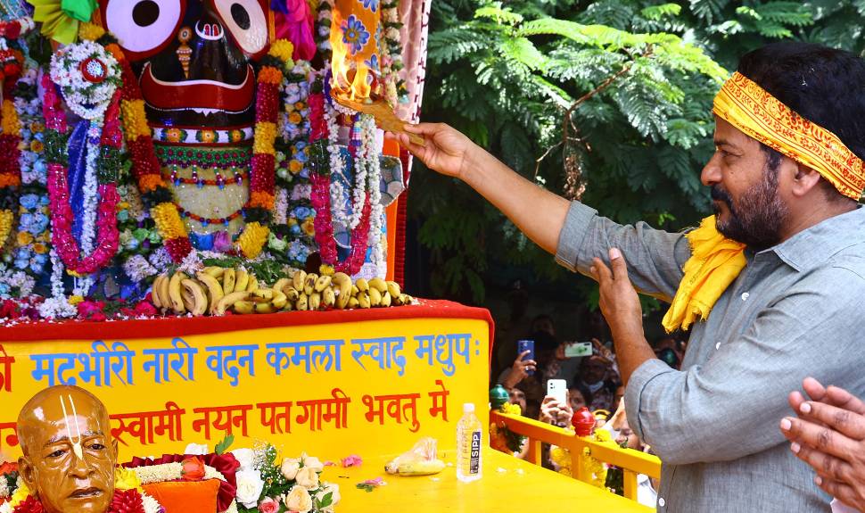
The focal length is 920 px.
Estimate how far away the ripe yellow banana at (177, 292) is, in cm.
435.9
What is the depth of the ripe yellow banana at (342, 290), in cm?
457.0
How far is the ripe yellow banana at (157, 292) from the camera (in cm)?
444.9
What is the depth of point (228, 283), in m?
4.559
